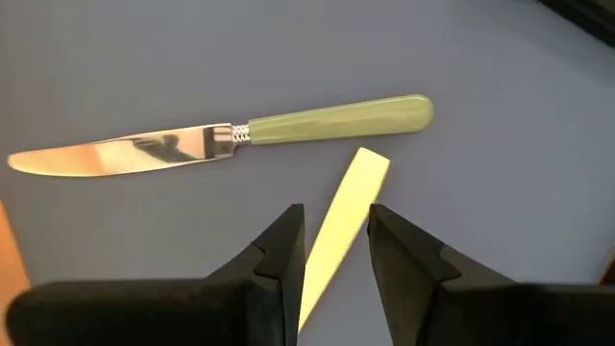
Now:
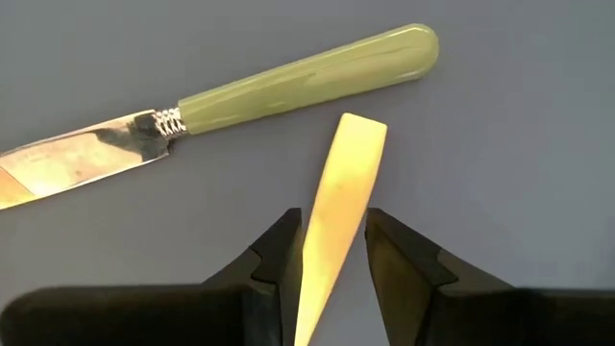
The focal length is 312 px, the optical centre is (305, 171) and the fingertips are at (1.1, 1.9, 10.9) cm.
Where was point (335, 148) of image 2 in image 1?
[350, 171]
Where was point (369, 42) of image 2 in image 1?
[382, 102]
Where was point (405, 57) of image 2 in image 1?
[408, 115]
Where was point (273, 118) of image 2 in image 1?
[310, 143]
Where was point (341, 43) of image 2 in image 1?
[364, 100]
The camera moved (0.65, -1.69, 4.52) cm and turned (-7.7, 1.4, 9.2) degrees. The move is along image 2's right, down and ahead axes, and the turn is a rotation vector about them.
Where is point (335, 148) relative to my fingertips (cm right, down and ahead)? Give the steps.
In image 1: (350, 171)
Lens distortion: small
With the camera's turn undone = (350, 171) rotated by (7.7, -1.4, -9.2) degrees = (339, 122)
Shift in y = 122 - 148 = -26 px
Pixels from centre = 122 - 171 = -49 px
Depth = (focal length * move down - pixels from centre * move ahead) / shift = (312 * (-1.69) - (-49) * 4.52) / (-26) = (-527.28 - (-221.48)) / (-26) = -305.8 / (-26) = 11.8 cm
Right of the camera = (x - centre x) * depth / focal length = (335 - 305) * 11.8 / 312 = 1.1 cm
Down from the camera = (y - centre y) * depth / focal length = (148 - 171) * 11.8 / 312 = -0.9 cm
Offset = (right, down, depth) - fingertips = (1.1, -0.9, 11.8) - (1.1, 1.9, 10.9) = (0.0, -2.8, 0.9) cm
Would closing now pinch that exact spot? no
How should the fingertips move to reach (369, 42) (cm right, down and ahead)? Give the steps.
In image 1: (382, 102)
Lens distortion: small
With the camera's turn undone = (382, 102) rotated by (7.7, -1.4, -9.2) degrees = (361, 46)
Shift in x = 361 - 369 = -8 px, too small to triangulate
Estimated depth ≈ 11.4 cm
Right of the camera = (x - centre x) * depth / focal length = (369 - 305) * 11.4 / 312 = 2.3 cm
Down from the camera = (y - centre y) * depth / focal length = (42 - 171) * 11.4 / 312 = -4.7 cm
Offset = (right, down, depth) - fingertips = (2.3, -4.7, 11.4) - (1.1, 1.9, 10.9) = (1.2, -6.6, 0.5) cm
Would closing now pinch that exact spot? no
